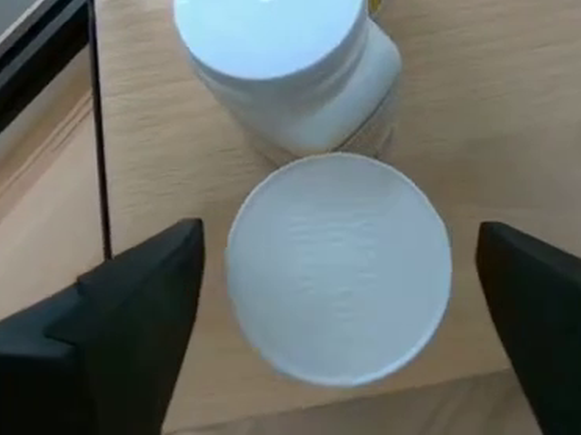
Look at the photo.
1. What is the distance that the fingertips are from the white-capped bottle @ <337, 265>, in inches? Number only.
0.4
